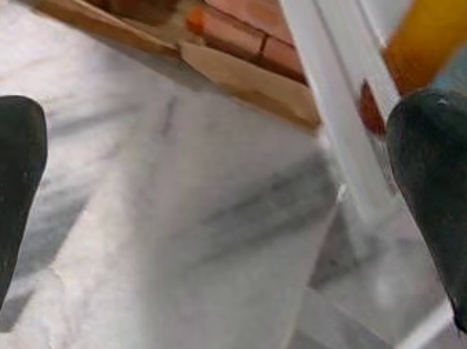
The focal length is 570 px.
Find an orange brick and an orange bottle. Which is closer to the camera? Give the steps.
Orange brick: pixel (231, 36), depth ≈ 81.6 cm
Orange bottle: pixel (458, 6), depth ≈ 37.7 cm
Compare the depths: 37.7 < 81.6
Closer: orange bottle
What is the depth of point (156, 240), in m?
0.77
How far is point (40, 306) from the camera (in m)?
0.72
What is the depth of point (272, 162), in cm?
83.2
